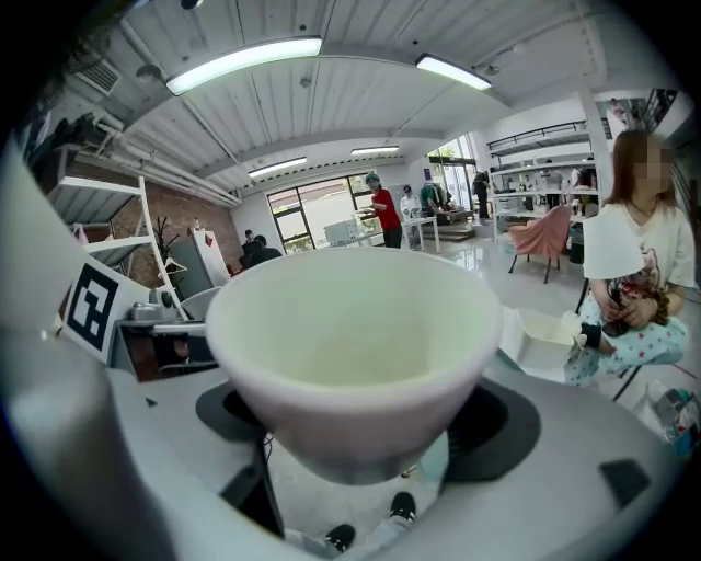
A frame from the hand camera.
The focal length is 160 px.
Depth-wise, the spot at (239, 215) or the spot at (341, 222): which comes first?
spot at (341, 222)
Depth-wise, the spot at (369, 155) or the spot at (461, 201): which comes first?
spot at (369, 155)
Depth-wise, the spot at (237, 216) or the spot at (474, 169): which comes first?
spot at (237, 216)
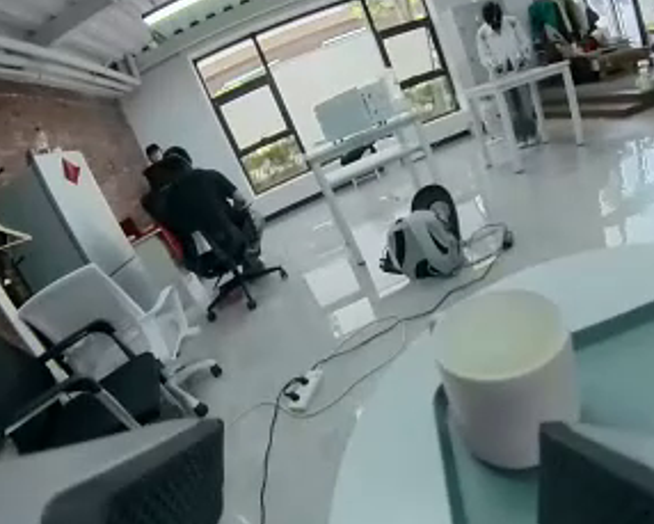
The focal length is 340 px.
Depth-wise, the cream cup at (504, 380) or the spot at (124, 326): which comes first?
cream cup at (504, 380)
Depth-wise, the spot at (625, 184) or the spot at (161, 140): which comes first?
spot at (625, 184)
Depth-wise, the spot at (650, 305) or the spot at (618, 268): which comes first?
spot at (650, 305)
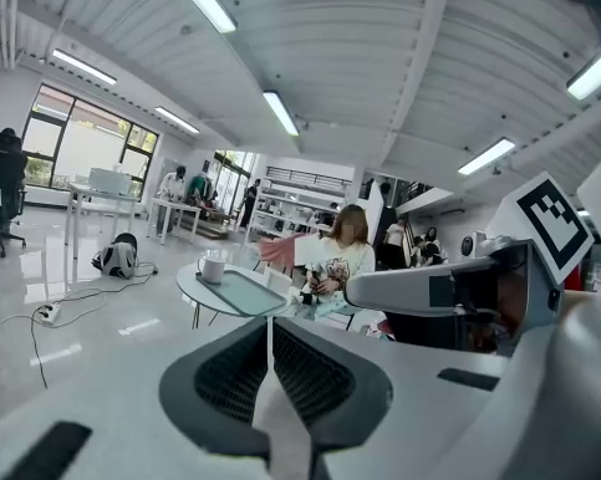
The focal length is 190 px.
Depth-wise, the spot at (230, 138) or the cup at (212, 269): which comes first?
cup at (212, 269)
Depth-wise, the spot at (172, 328) or the spot at (398, 195): which comes first?
spot at (172, 328)
Depth-wise, the spot at (443, 221) or the spot at (300, 59): which comes first?
spot at (300, 59)
